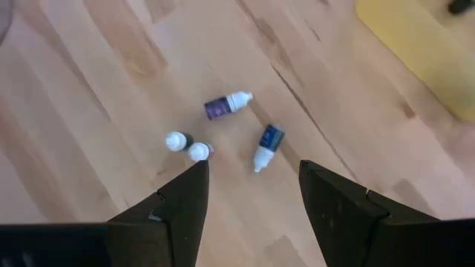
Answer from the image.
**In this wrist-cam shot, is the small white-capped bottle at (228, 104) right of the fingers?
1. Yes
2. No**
2.

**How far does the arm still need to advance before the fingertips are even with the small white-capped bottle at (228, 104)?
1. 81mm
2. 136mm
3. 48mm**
2.

